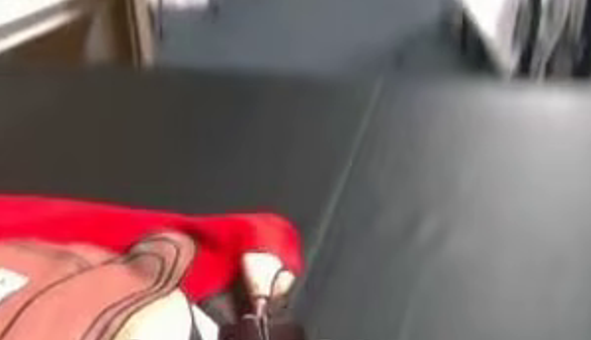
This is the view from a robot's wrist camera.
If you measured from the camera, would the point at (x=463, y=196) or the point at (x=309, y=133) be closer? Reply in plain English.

Should be the point at (x=463, y=196).

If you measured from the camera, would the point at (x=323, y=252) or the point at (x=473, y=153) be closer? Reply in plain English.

Should be the point at (x=323, y=252).

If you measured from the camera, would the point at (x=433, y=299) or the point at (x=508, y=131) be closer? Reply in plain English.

Should be the point at (x=433, y=299).

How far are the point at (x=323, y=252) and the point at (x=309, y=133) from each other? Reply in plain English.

Approximately 14.4 centimetres.

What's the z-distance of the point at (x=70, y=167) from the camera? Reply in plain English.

That's 41.2 centimetres.

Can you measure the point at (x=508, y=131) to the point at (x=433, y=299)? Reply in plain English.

They're about 19.5 centimetres apart.

